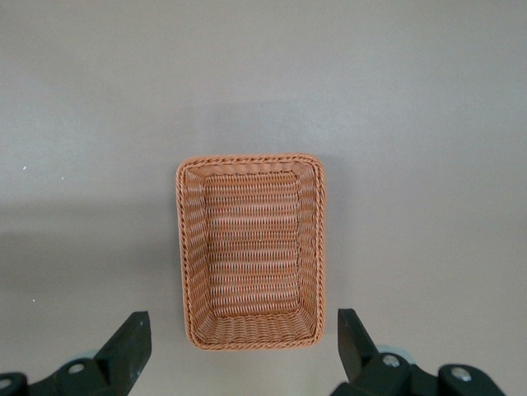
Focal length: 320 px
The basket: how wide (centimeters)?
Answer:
24.1 cm.
